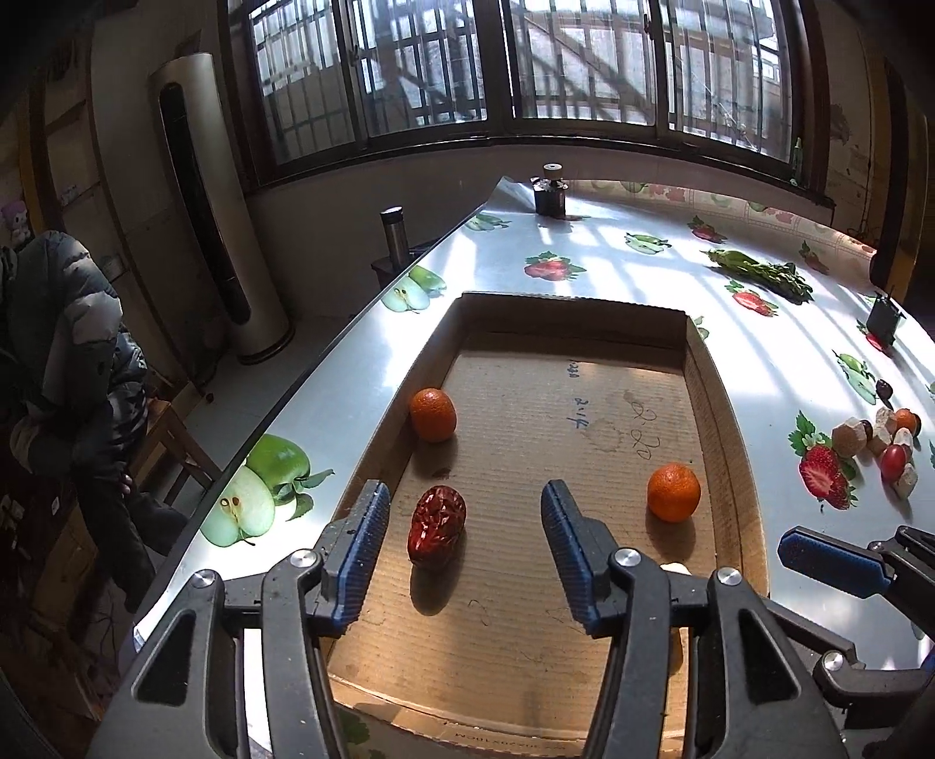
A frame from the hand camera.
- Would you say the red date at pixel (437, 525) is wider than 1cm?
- Yes.
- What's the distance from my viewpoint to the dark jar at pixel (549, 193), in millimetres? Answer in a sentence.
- The depth of the dark jar at pixel (549, 193) is 549mm.
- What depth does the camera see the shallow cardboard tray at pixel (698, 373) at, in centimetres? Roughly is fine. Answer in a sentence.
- From the viewpoint of this photo, the shallow cardboard tray at pixel (698, 373) is 23cm away.
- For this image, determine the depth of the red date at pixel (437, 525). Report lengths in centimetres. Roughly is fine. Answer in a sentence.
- Looking through the camera, the red date at pixel (437, 525) is about 16cm away.
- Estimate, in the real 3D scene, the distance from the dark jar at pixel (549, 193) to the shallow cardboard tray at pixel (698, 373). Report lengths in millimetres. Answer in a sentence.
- The real-world distance between the dark jar at pixel (549, 193) and the shallow cardboard tray at pixel (698, 373) is approximately 466mm.
